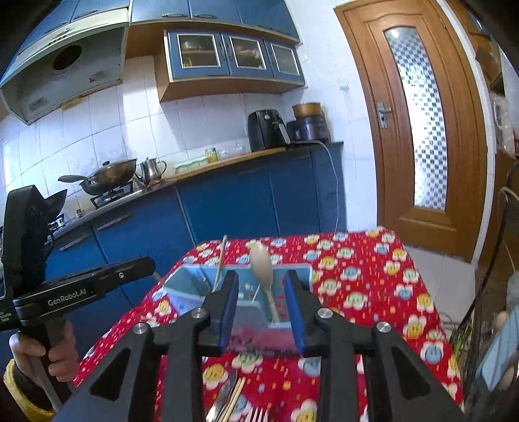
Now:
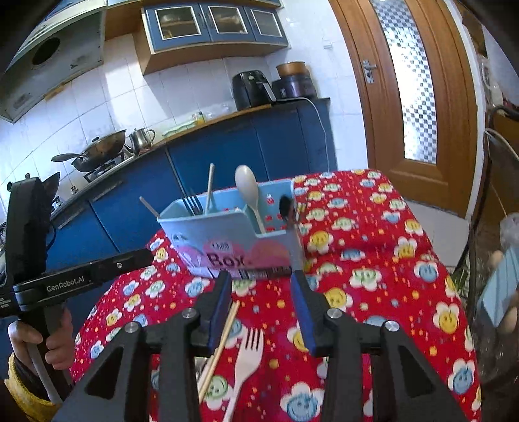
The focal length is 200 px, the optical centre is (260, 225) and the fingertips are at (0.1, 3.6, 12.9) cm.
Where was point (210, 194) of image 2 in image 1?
[220, 268]
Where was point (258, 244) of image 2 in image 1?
[269, 331]
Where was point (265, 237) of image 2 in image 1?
[277, 327]
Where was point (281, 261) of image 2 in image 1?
[290, 345]
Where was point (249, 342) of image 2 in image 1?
[253, 420]
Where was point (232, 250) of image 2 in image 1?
[241, 331]
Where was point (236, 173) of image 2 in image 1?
[251, 250]
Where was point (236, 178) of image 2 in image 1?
[250, 255]
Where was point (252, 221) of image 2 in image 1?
[264, 307]
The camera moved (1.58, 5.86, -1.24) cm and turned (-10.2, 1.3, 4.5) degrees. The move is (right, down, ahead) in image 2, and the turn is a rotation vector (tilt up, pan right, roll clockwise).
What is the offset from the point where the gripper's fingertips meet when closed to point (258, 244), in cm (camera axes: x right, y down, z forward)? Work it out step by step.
Same point in image 1: (269, 331)
Lens distortion: too large to triangulate
Depth by eye ≈ 23.1 cm
Right of the camera = (x - centre x) * depth / focal length = (258 - 260) * 23.1 / 200 = -0.2 cm
Down from the camera = (y - centre y) * depth / focal length = (244 - 225) * 23.1 / 200 = 2.2 cm
From the fingertips = (right, down, depth) - fingertips = (-0.2, 2.2, 23.1) - (0.1, 3.6, 12.9) = (-0.3, -1.4, 10.2) cm
Between the fingers? no
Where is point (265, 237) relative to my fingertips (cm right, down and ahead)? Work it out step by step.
Same point in image 1: (277, 327)
Lens distortion: too large to triangulate
Depth by eye ≈ 22.4 cm
Right of the camera = (x - centre x) * depth / focal length = (265 - 260) * 22.4 / 200 = 0.6 cm
Down from the camera = (y - centre y) * depth / focal length = (237 - 225) * 22.4 / 200 = 1.3 cm
From the fingertips = (right, down, depth) - fingertips = (0.6, 1.3, 22.4) - (0.1, 3.6, 12.9) = (0.5, -2.3, 9.5) cm
Between the fingers? no
